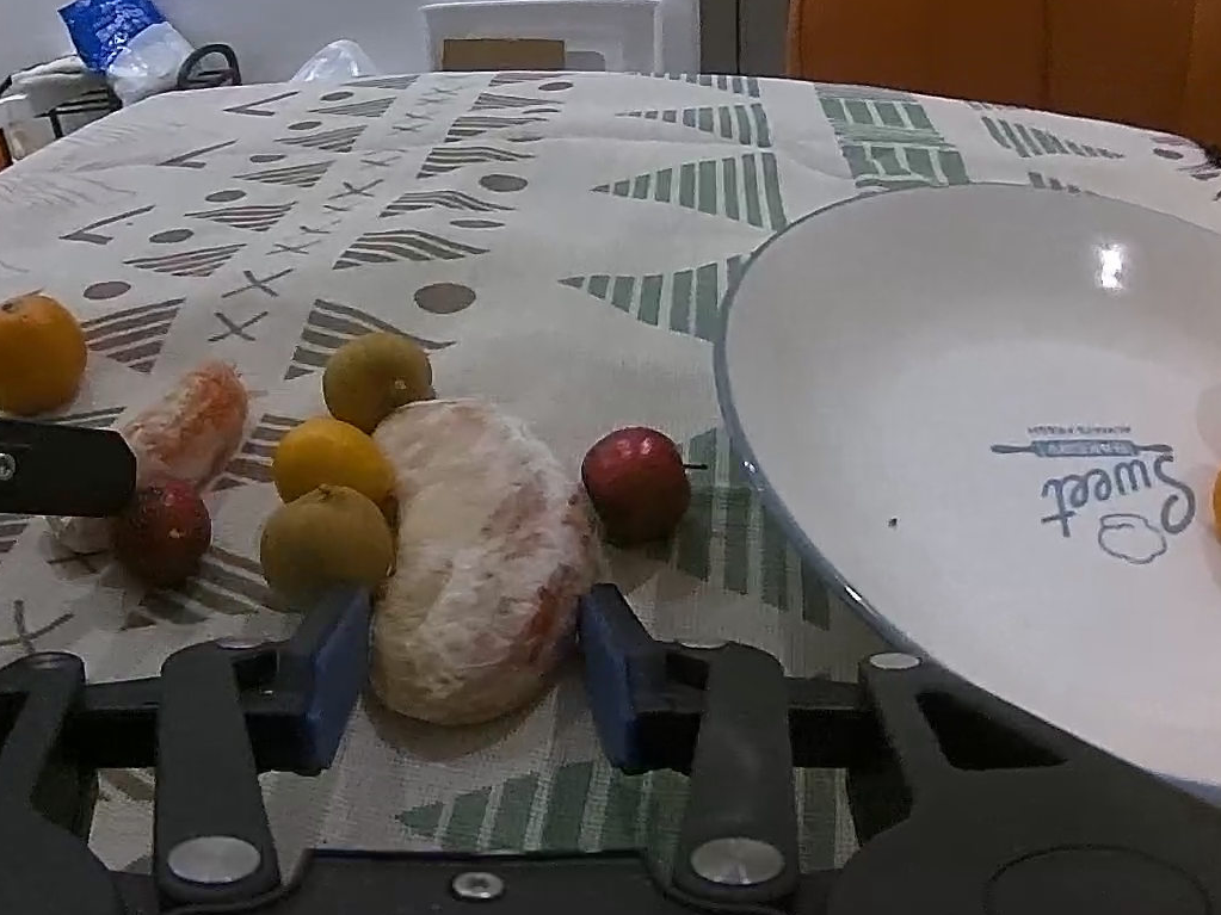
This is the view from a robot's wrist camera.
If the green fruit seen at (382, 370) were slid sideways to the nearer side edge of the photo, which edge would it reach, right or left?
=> left
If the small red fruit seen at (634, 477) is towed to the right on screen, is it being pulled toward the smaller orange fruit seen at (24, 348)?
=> no
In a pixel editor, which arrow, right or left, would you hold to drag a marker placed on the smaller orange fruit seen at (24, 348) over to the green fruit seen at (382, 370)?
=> right
